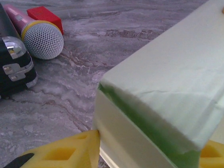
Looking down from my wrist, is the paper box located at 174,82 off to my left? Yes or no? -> No
